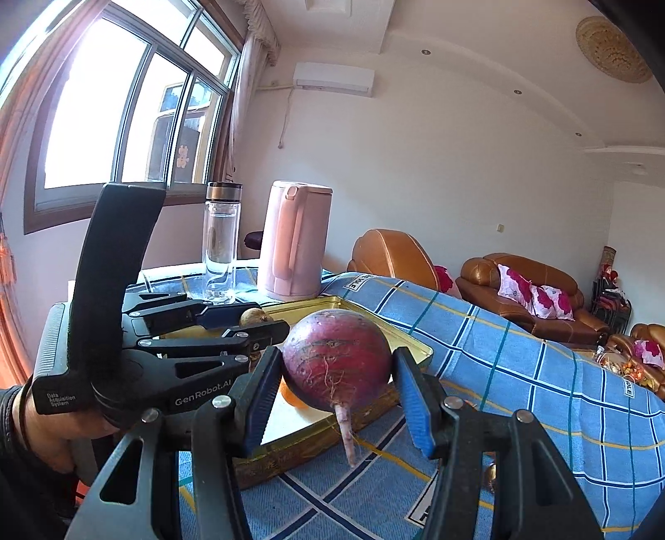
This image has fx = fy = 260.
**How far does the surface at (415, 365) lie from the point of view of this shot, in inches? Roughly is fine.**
4 in, roughly.

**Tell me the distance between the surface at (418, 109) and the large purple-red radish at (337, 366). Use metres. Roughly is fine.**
I get 2.82 m.

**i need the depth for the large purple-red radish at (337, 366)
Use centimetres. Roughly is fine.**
Maybe 10 cm.

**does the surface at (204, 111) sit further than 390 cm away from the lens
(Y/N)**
N

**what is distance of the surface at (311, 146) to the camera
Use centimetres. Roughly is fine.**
I'd estimate 225 cm.

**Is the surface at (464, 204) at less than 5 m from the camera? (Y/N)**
Y

